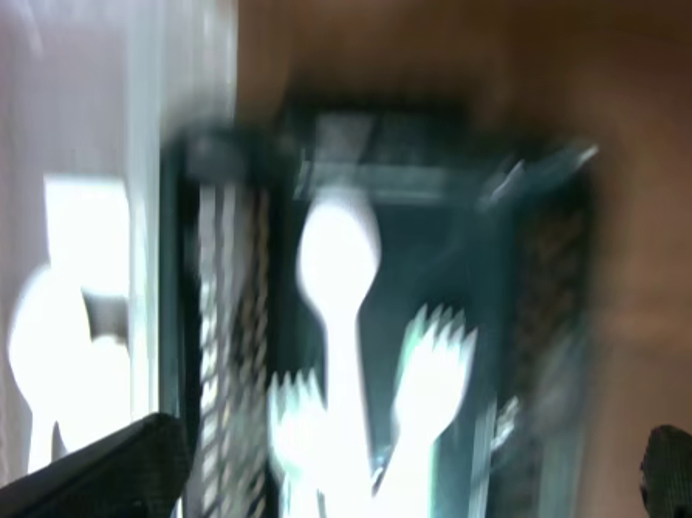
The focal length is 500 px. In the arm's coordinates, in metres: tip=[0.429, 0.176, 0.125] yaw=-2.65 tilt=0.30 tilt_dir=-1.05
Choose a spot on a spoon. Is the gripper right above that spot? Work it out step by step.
Spoon: pixel (341, 238)
Where the gripper would land: (414, 315)
Offset right in the image: about -0.032 m
Offset up in the image: about 0.034 m
Image right, in the arm's axes = (cos(yaw), sin(yaw)) = (cos(-2.65), sin(-2.65)) = (-0.882, -0.472)
Image up, in the arm's axes = (-sin(yaw), cos(yaw)) = (0.472, -0.882)
Move = offset right * image right + offset up * image up = -0.032 * (-0.882, -0.472) + 0.034 * (0.472, -0.882) = (0.044, -0.015) m
Goal = tip + move = (0.429, 0.176) + (0.044, -0.015) = (0.473, 0.161) m
Distance to move = sqrt(0.044^2 + (-0.015)^2) = 0.046 m
Lined up (within 0.02 m)? 0.046 >= 0.02, so no
